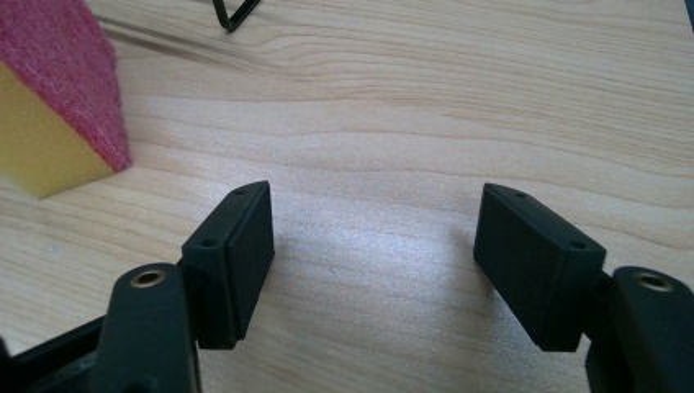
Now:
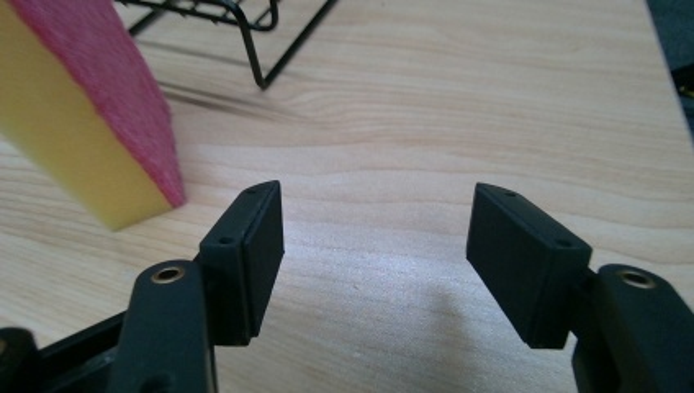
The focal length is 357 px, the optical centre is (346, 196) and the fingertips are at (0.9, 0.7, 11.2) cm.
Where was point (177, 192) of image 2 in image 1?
[121, 155]
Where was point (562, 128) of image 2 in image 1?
[573, 90]
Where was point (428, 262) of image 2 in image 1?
[416, 243]
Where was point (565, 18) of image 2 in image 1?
out of view
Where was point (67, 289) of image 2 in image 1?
out of view
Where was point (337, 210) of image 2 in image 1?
[313, 178]
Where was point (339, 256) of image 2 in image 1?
[313, 233]
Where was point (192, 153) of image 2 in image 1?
[140, 105]
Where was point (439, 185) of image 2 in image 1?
[432, 152]
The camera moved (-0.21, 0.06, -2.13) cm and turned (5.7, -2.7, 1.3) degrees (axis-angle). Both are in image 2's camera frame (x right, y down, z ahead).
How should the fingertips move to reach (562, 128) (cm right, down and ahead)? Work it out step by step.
In image 1: (573, 90)
Lens distortion: small
Corrected for the turn = (573, 90) rotated by (-5.7, 2.7, -1.3) degrees = (589, 120)
Shift in x = 589 - 562 = 27 px
Pixels from centre = 589 - 346 = 243 px
Depth = (focal length * move right - pixels from centre * move ahead) / shift = (357 * (-0.21) - 243 * (-2.13)) / 27 = (-74.97 - (-517.59)) / 27 = 442.62 / 27 = 16.4 cm
Right of the camera = (x - centre x) * depth / focal length = (562 - 346) * 16.4 / 357 = 9.9 cm
Down from the camera = (y - centre y) * depth / focal length = (128 - 196) * 16.4 / 357 = -3.1 cm
Offset = (right, down, depth) - fingertips = (9.9, -3.1, 16.4) - (0.9, 0.7, 11.2) = (9.0, -3.8, 5.2) cm
Is that point where the fingertips would close? no
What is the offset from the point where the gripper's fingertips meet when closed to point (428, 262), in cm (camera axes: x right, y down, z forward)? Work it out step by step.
In image 1: (416, 243)
Lens distortion: small, but the shift is too small to rely on once the turn is undone
Estimated depth ~ 12.7 cm
Right of the camera = (x - centre x) * depth / focal length = (428 - 346) * 12.7 / 357 = 2.9 cm
Down from the camera = (y - centre y) * depth / focal length = (262 - 196) * 12.7 / 357 = 2.3 cm
Offset = (right, down, depth) - fingertips = (2.9, 2.3, 12.7) - (0.9, 0.7, 11.2) = (2.0, 1.6, 1.5) cm
Is that point where the fingertips would close? no
